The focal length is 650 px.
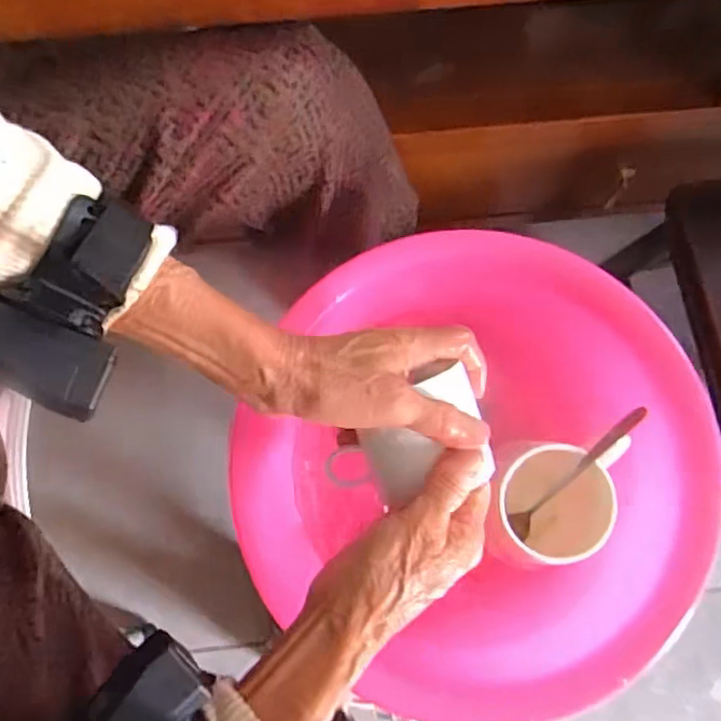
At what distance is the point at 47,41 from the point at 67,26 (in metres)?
0.014

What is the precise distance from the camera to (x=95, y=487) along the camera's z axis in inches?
30.18

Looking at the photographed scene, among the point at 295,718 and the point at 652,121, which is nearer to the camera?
the point at 295,718

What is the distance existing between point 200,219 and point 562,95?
34.3 centimetres

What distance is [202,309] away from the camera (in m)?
0.300

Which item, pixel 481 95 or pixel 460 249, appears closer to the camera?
pixel 460 249

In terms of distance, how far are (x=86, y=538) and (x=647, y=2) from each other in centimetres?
81.6

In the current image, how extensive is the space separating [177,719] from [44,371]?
0.157 metres

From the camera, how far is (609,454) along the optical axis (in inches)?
17.03

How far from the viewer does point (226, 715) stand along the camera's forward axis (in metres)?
0.289

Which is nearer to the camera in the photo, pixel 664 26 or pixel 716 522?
pixel 716 522

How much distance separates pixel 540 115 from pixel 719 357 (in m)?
0.262

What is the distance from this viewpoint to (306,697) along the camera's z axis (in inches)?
11.43

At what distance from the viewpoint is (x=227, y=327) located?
304 mm

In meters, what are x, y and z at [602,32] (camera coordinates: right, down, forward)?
(0.222, -0.300, 0.603)

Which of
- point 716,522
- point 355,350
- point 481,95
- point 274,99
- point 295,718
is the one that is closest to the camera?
point 295,718

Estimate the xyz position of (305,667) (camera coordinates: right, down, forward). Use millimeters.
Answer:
(-25, 142, 298)

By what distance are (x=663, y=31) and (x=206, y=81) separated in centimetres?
44.6

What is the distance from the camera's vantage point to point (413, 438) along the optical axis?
1.133 feet

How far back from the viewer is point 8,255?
0.269 m

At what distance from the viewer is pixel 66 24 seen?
1.223 feet

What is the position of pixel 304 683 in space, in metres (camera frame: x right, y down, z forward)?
(-0.026, 0.147, 0.294)

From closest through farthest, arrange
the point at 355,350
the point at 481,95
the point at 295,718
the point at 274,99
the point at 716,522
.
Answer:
the point at 295,718, the point at 355,350, the point at 274,99, the point at 716,522, the point at 481,95
